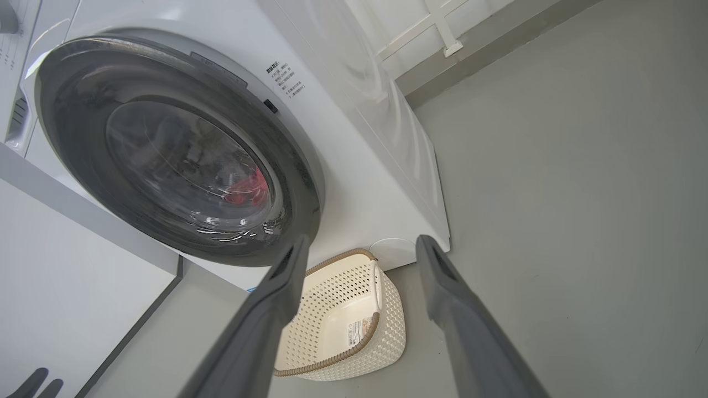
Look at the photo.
3D dist point 568,179 to point 327,165:
454 millimeters.
point 411,178 depth estimate:
512 millimeters.
deeper object, point 402,248 vs point 109,54:
Point 402,248.
point 568,179 z distance from camera:
508 millimeters.
point 327,165 distance from viewpoint:
434 millimeters.
